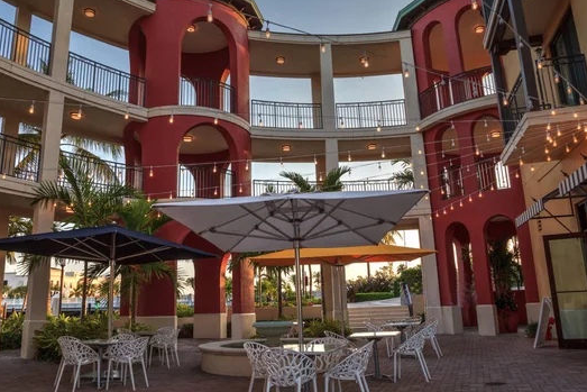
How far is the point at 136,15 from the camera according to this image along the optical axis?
15.2 metres

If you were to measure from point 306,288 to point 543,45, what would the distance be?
808 inches

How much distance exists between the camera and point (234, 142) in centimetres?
1540

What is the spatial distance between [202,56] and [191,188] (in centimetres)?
598

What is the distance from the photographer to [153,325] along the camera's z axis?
13.2m

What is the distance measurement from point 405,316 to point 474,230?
529 cm

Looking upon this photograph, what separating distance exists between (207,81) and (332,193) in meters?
12.1

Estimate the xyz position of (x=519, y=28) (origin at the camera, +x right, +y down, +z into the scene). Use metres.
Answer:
(4.36, -3.24, 9.43)

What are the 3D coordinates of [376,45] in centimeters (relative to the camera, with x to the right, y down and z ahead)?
(309, -560, 1800)

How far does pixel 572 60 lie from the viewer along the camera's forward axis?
10062 millimetres

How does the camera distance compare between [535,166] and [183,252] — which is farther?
[535,166]

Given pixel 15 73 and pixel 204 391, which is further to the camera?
pixel 15 73

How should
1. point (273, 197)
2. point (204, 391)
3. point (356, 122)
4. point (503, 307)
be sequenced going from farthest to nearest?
point (356, 122)
point (503, 307)
point (204, 391)
point (273, 197)

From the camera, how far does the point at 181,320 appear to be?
18.0 metres

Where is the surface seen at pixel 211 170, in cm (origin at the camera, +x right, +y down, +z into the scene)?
(-319, -101, 1861)

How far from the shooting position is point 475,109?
15.4m

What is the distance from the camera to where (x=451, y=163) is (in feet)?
61.1

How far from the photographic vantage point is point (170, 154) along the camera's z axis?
47.1ft

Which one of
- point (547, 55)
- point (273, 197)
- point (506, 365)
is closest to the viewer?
point (273, 197)

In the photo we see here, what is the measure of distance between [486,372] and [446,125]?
34.0 ft

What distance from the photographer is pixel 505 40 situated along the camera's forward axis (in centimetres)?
1170

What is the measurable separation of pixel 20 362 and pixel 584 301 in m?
11.6

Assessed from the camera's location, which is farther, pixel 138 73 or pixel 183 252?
pixel 138 73
